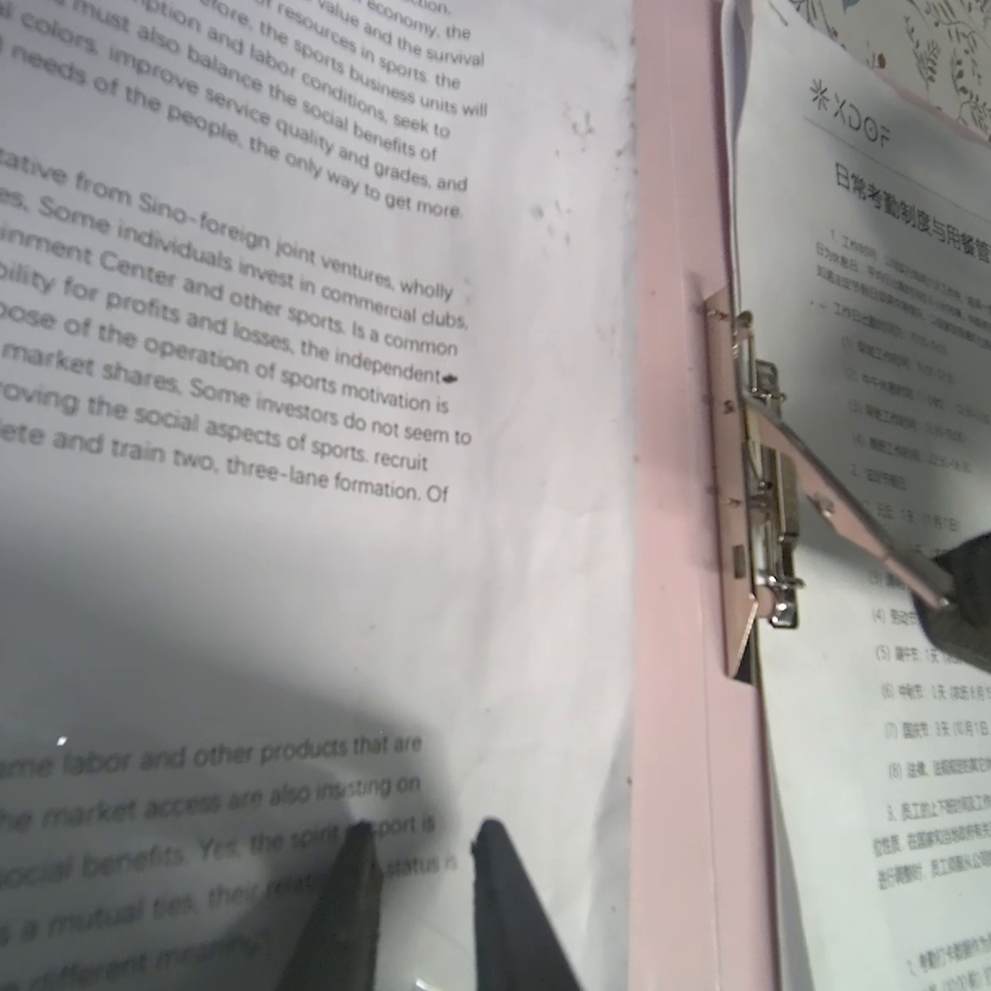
Name the horizontal side of the metal clip at (762, 470), as seen in the picture, where the gripper is.
A: left
B: right
A
To bring the logo header at (851, 116) over to the metal clip at (762, 470), does the robot need to move it down or up in the image?
A: up
B: down
B
In the wrist camera image, does the files at (129, 362) need to be moved right or left to be at the logo header at (851, 116)?
A: left
B: right
B
If someone dragged the metal clip at (762, 470) to the files at (129, 362), would that drag bring the object closer to the camera or farther from it?
A: farther
B: closer
B
does moving the files at (129, 362) to the logo header at (851, 116) mean bringing it closer to the camera or farther from the camera?
A: farther
B: closer
A
Direction in the image for moving the files at (129, 362) to the logo header at (851, 116)? Pick up or down.
A: down
B: up
B
